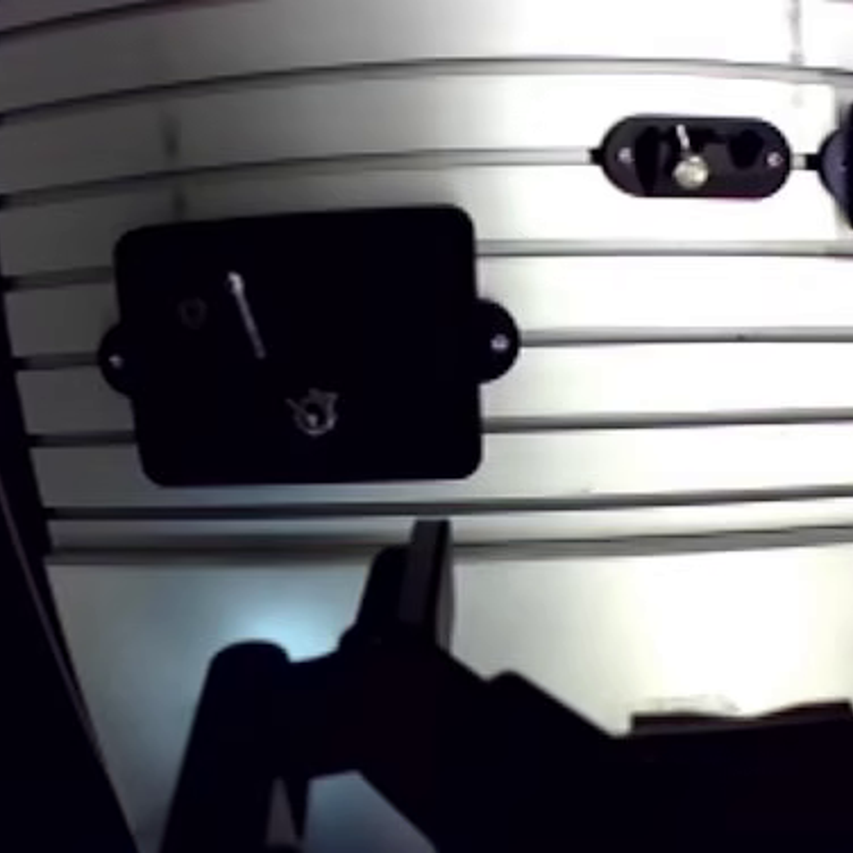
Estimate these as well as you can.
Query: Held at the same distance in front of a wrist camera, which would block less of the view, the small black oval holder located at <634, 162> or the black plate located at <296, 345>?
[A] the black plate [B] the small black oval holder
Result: [B] the small black oval holder
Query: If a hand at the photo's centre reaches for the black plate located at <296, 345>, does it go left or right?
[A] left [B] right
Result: [A] left
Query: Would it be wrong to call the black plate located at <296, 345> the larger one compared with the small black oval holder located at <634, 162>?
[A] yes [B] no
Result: [B] no
